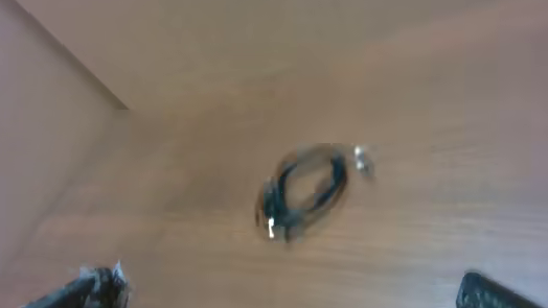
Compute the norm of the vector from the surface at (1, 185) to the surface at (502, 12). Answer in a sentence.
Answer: The vector from the surface at (1, 185) to the surface at (502, 12) has a length of 111.7 cm.
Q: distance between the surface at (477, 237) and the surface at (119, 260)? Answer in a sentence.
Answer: The Euclidean distance from the surface at (477, 237) to the surface at (119, 260) measures 58.1 cm.
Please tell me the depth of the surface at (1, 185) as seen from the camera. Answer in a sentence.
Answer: The surface at (1, 185) has a depth from the camera of 86.0 cm.
